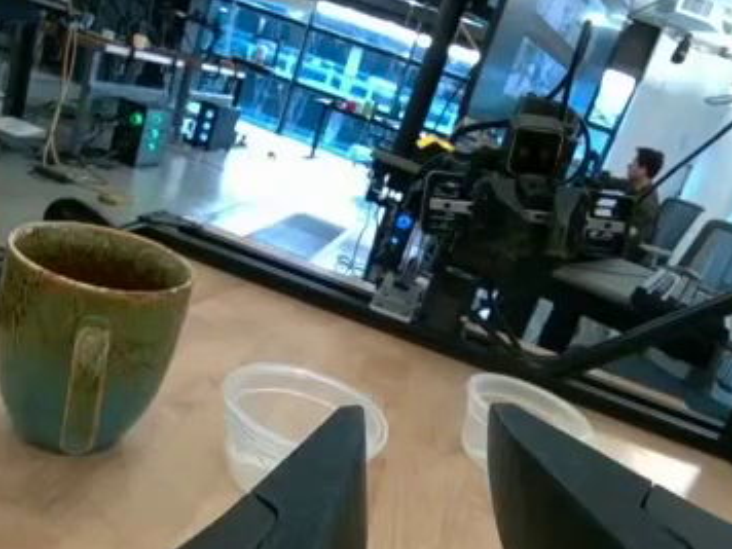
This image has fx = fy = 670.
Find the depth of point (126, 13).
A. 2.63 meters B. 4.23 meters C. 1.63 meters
B. 4.23 meters
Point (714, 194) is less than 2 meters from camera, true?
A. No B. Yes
A. No
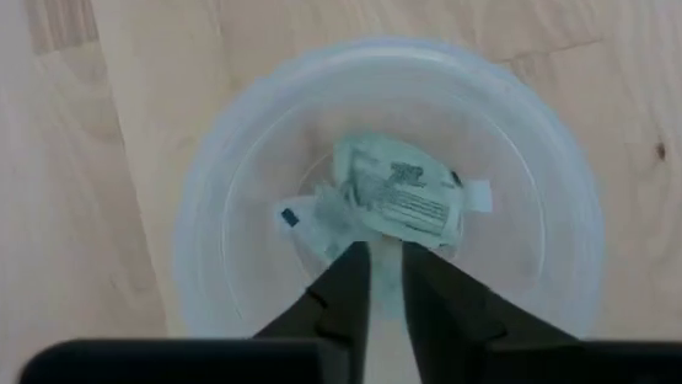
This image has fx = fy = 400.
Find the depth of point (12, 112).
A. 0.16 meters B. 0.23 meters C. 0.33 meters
A. 0.16 meters
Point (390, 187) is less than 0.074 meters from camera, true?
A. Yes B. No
B. No
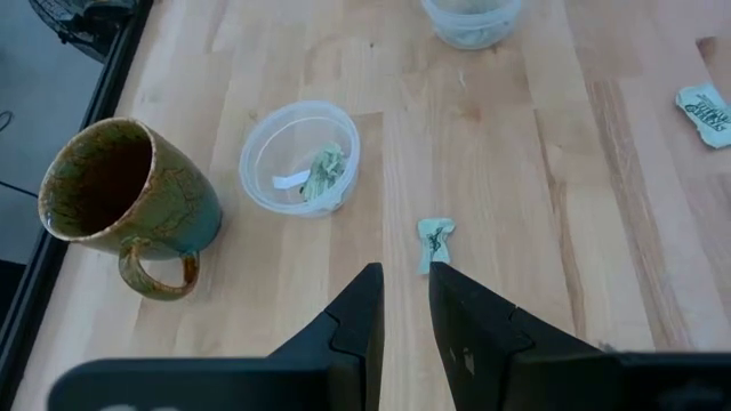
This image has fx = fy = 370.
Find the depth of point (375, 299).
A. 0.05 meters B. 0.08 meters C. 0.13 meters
B. 0.08 meters
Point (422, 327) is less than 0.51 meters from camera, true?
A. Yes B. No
A. Yes
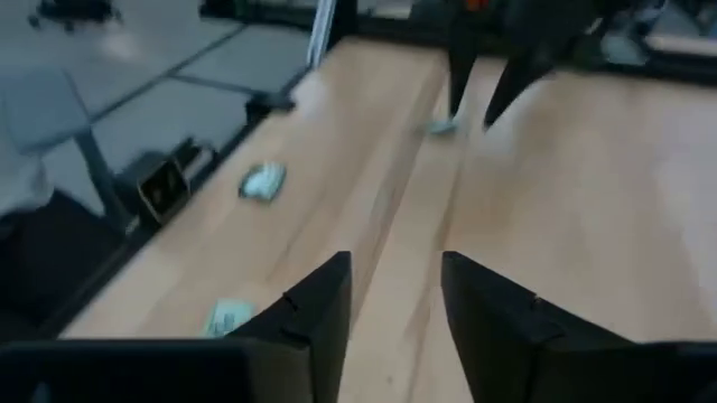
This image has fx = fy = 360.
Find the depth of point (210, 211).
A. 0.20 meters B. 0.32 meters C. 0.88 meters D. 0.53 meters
B. 0.32 meters
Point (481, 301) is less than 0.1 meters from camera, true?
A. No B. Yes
B. Yes
